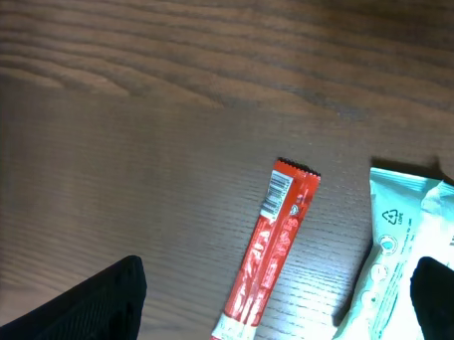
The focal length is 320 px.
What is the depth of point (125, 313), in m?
0.085
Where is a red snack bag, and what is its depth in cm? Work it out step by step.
Position in the image: (294, 184)
Edge pixels: (247, 250), (282, 263)
Span in the image = √((282 - 247)² + (263 - 250)²) = 37 px
Real span ≈ 2.7 cm
Distance = focal length · real span / span in the image = 320 · 2.7 / 37 = 23.4 cm
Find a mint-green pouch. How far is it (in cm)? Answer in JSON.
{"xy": [437, 220], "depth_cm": 19.3}
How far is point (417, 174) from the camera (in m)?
0.215
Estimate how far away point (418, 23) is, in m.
0.205
